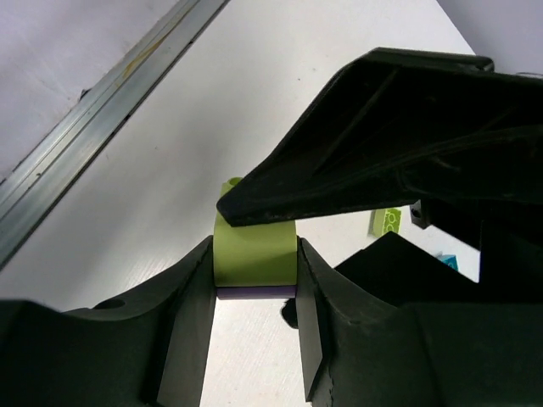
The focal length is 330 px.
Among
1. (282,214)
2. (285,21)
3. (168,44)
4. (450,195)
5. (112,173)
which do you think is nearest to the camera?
(450,195)

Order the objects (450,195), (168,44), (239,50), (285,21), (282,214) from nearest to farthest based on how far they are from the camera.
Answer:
(450,195), (282,214), (168,44), (239,50), (285,21)

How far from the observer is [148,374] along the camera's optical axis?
0.064 meters

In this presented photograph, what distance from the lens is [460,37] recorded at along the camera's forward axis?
63.2cm

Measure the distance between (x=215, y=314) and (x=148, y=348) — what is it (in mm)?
302

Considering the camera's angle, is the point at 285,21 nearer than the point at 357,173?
No

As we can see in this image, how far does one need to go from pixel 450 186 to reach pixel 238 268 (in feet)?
0.258

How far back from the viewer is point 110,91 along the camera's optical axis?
32.1 centimetres

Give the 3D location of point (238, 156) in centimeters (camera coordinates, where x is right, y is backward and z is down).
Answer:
(-3.8, -38.1, -6.0)

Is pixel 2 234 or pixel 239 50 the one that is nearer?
pixel 2 234

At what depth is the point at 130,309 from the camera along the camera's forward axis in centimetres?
7.0

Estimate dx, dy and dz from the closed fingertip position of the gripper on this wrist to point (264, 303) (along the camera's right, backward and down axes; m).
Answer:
(-0.002, -0.230, 0.092)

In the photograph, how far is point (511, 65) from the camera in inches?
26.60

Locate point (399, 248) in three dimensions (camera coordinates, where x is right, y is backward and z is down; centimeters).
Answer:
(6.5, -16.9, 2.1)

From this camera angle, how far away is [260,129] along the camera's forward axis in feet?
1.305

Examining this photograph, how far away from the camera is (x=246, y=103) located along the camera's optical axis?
1.287 ft

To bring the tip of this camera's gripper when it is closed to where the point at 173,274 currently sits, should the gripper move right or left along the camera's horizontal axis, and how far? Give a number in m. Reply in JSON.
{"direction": "left", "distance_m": 0.023}

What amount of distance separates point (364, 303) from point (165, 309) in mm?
46

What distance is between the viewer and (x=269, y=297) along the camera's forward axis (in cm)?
13.7

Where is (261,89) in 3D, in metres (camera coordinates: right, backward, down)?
(-0.012, -0.404, -0.145)

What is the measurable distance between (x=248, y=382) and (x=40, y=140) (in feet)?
1.032

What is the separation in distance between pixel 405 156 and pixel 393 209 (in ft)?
1.311

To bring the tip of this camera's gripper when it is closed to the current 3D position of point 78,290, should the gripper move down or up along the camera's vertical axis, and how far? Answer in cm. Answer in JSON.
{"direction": "down", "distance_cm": 5.6}

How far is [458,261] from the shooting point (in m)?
0.560

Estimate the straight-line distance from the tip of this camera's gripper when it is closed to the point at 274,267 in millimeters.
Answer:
21

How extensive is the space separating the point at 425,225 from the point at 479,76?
9.9cm
